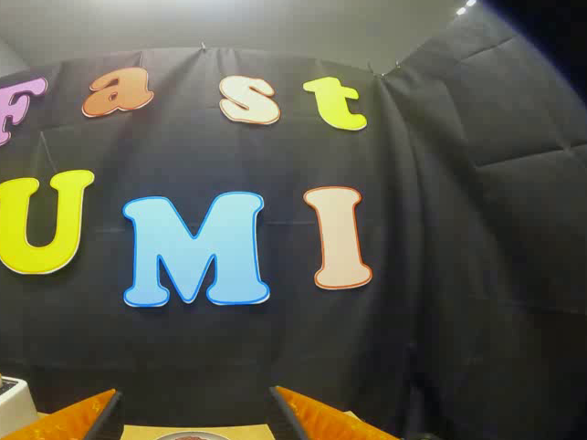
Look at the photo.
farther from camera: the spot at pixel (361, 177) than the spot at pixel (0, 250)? Yep.
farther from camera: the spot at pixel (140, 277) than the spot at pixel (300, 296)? Nope.
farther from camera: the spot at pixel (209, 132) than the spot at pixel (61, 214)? Yep.
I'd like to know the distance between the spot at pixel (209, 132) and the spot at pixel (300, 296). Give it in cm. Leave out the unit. 51.1
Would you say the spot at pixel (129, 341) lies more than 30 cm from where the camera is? Yep.
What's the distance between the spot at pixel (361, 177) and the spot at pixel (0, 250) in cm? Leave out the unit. 97.4
